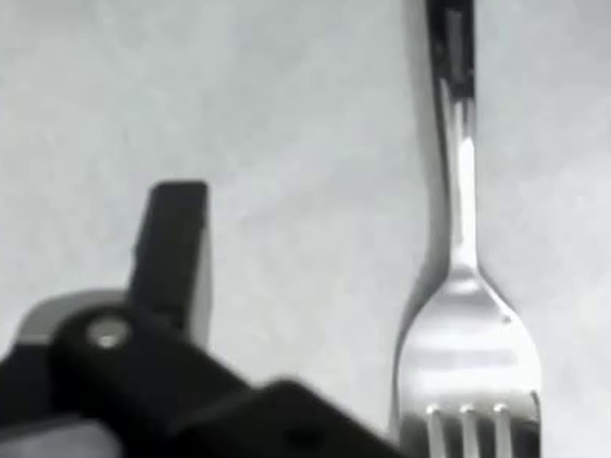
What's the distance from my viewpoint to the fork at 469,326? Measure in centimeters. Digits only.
21.1
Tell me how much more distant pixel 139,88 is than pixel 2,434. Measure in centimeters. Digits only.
8.6
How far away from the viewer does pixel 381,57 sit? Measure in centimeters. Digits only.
19.3
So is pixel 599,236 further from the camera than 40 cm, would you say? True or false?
false
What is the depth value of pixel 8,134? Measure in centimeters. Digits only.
20.4
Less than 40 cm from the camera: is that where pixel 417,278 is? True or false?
true
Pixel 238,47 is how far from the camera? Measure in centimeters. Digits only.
19.4
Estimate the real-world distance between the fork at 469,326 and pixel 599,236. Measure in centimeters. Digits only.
2.9
